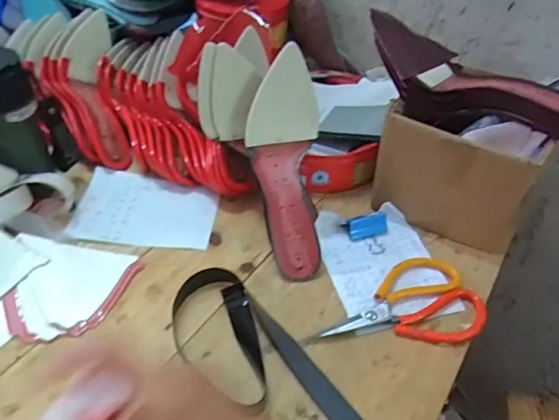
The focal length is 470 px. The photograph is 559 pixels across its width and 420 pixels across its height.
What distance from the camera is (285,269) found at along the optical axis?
21.10 inches

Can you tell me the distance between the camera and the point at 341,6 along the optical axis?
757 millimetres

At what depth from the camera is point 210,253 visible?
0.563 meters

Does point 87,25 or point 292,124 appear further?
point 87,25

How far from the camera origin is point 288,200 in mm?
551

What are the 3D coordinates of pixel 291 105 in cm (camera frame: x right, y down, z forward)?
(1.5, -12.5, 56.0)

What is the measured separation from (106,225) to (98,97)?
0.220 metres

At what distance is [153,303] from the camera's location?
506mm

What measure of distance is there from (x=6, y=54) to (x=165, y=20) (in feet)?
0.986

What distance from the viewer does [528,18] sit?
24.60 inches

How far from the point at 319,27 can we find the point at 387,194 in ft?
1.084

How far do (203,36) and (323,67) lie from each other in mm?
246

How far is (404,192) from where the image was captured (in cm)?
59.1

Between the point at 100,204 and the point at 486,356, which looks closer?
the point at 100,204

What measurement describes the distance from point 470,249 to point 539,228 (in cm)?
28.5

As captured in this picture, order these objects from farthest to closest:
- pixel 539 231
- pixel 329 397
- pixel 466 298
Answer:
pixel 539 231 → pixel 466 298 → pixel 329 397

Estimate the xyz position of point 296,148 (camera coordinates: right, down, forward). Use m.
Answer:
(0.021, -0.076, 0.579)

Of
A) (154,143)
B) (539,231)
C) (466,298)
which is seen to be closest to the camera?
(466,298)

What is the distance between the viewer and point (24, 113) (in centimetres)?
53.9

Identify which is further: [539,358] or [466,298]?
[539,358]

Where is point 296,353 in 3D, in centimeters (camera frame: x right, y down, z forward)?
(1.7, 14.3, 46.5)

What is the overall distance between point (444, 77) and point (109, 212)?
1.526 feet

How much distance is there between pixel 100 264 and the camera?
0.533m
